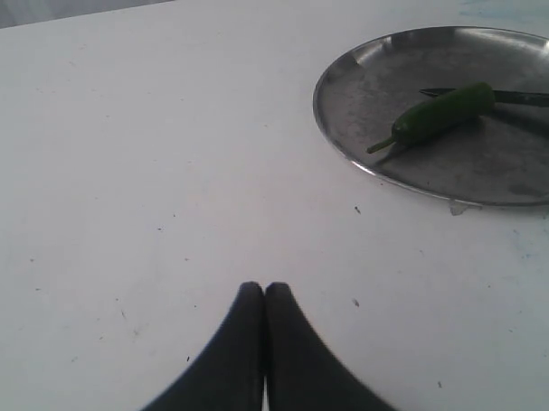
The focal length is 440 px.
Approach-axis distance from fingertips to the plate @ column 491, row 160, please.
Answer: 22.0 cm
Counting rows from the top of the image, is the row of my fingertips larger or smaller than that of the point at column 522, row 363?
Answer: smaller
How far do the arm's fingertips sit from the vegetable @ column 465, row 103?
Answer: 30.0 cm
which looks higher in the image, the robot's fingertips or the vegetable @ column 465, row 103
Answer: the vegetable @ column 465, row 103
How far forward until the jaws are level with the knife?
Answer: 26.2 cm
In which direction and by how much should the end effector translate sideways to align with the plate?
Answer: right by 17.1 cm
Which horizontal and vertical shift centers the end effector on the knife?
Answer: right by 22.1 cm, then up by 1.8 cm
